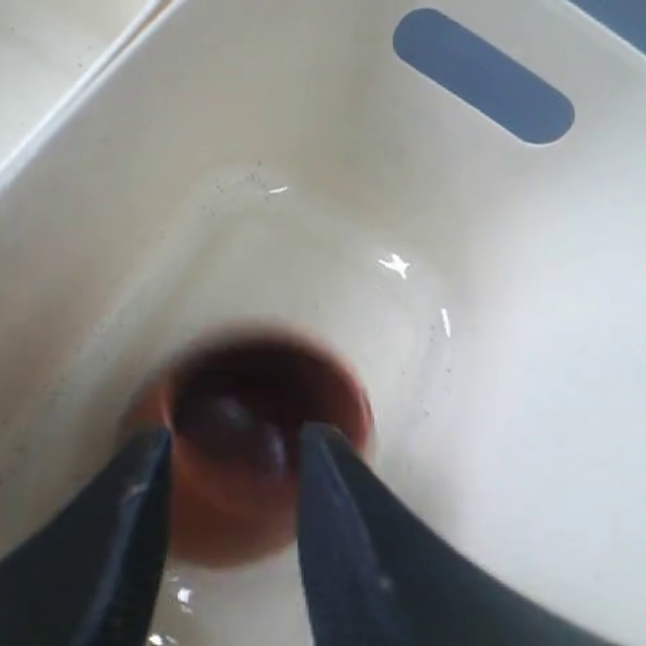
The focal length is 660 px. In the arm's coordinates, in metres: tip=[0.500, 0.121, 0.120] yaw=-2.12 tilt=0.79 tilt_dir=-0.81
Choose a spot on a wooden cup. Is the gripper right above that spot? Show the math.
Wooden cup: at (250, 444)
Going straight down, the gripper lands at: (132, 526)
Gap right in the image: about 0.047 m
Gap up in the image: about 0.033 m
Image right, in the arm's axes = (cos(yaw), sin(yaw)) = (cos(-2.12), sin(-2.12)) = (-0.522, -0.853)
Image up, in the arm's axes = (-sin(yaw), cos(yaw)) = (0.853, -0.522)
Move = gap right * image right + gap up * image up = 0.047 * (-0.522, -0.853) + 0.033 * (0.853, -0.522) = (0.004, -0.057) m
Goal = tip + move = (0.500, 0.121) + (0.004, -0.057) = (0.504, 0.064) m
Length of the move = sqrt(0.004^2 + (-0.057)^2) = 0.057 m
Lined up (within 0.02 m)? 0.057 >= 0.02, so no
